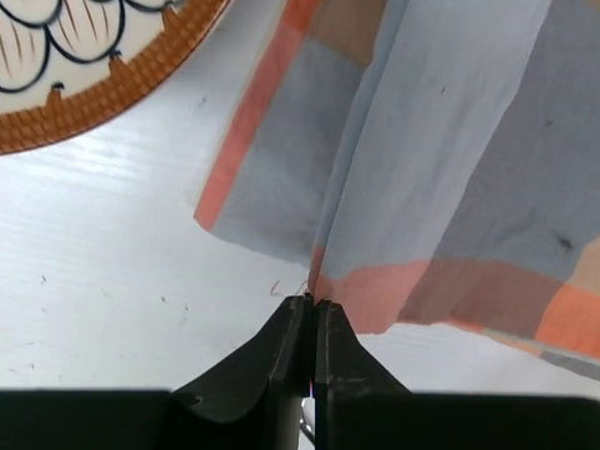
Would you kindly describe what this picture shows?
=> A black gripper is at the edge of a folded cloth with grey, orange and brown stripes on a white surface, with part of a brown-rimmed patterned dish at the top left.
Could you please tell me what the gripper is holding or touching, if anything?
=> The edge of a striped cloth
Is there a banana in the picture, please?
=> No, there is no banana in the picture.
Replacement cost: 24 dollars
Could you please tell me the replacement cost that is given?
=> 24 dollars
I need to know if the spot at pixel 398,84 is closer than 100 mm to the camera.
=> No.
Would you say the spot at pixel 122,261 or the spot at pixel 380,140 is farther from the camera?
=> The spot at pixel 122,261 is further.
